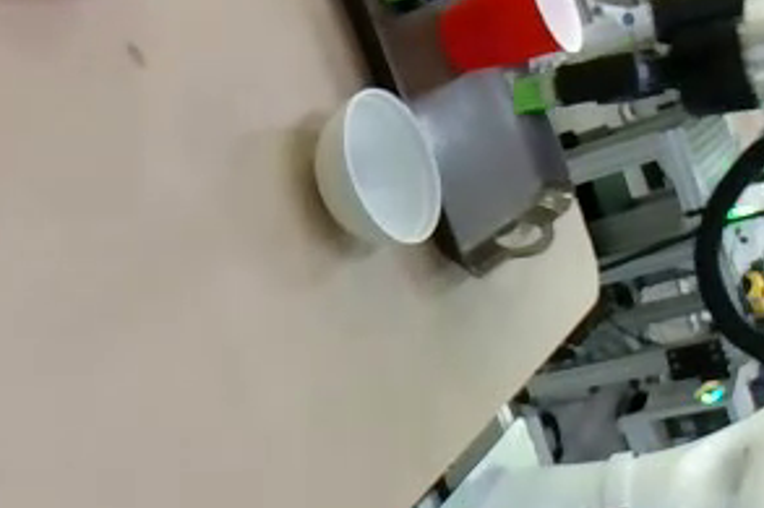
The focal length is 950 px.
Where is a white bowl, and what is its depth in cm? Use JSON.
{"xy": [374, 165], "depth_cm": 70.8}
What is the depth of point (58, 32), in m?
0.53
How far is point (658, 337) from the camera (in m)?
3.00
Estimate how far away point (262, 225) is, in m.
0.66
